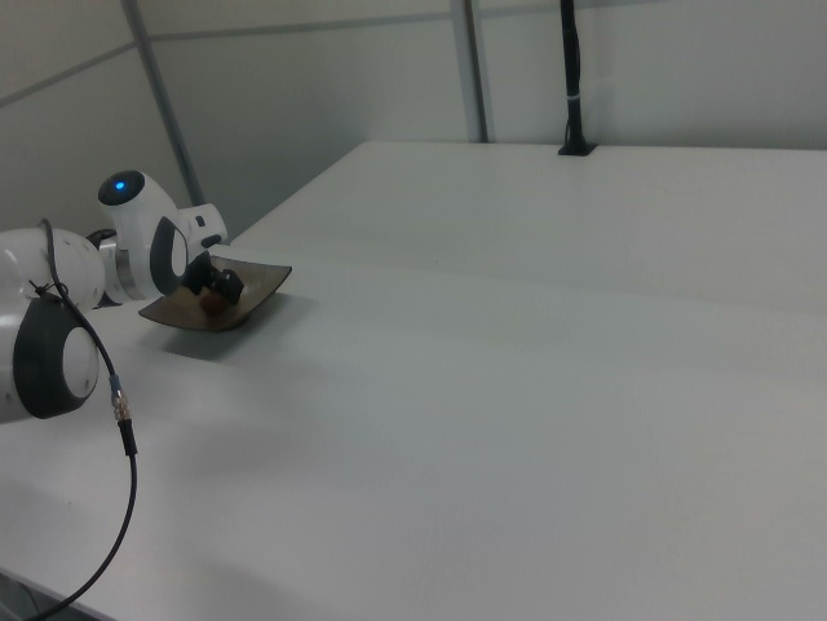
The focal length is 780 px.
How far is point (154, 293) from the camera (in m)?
1.115
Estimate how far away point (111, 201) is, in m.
1.096
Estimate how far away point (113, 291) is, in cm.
110.6
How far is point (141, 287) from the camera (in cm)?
110.4
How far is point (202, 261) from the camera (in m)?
1.282
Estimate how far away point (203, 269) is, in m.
1.293
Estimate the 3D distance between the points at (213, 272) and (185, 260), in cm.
16.8
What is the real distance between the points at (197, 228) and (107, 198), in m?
0.162
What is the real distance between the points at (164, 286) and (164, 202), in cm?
12.8
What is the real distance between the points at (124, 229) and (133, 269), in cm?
5.8
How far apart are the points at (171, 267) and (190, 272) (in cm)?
16.4
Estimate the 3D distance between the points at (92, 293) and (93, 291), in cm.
0.3
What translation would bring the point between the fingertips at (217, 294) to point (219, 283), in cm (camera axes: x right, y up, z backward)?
2.0, 1.6, 7.1
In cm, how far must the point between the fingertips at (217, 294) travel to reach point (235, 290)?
8.2
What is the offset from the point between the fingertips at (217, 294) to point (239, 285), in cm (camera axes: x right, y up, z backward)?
5.4, 1.4, 6.4
